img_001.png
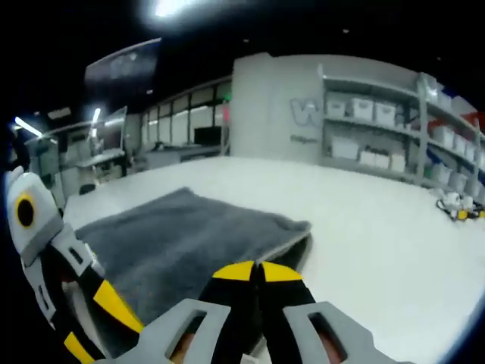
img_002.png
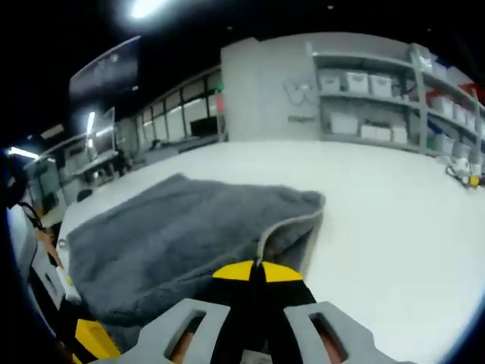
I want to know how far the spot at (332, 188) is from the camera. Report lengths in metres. 0.27
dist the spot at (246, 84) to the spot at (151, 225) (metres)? 2.90
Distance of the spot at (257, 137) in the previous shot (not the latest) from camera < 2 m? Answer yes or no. no
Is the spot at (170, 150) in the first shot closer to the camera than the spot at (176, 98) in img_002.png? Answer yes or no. yes
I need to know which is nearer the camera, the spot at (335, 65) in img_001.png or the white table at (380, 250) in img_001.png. white table at (380, 250) in img_001.png
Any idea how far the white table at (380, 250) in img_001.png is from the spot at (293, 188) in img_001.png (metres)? 0.34
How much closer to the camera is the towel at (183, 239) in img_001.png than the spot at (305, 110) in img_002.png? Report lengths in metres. 2.07
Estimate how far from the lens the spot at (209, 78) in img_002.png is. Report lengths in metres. 3.16
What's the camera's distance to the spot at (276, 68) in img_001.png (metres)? 2.34
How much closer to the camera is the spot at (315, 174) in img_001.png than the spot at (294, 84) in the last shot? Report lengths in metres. 1.45
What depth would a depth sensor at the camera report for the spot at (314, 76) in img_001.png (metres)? 2.11
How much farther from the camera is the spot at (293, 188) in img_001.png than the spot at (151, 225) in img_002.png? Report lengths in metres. 0.31
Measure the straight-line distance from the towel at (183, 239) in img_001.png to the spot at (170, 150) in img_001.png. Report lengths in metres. 2.56
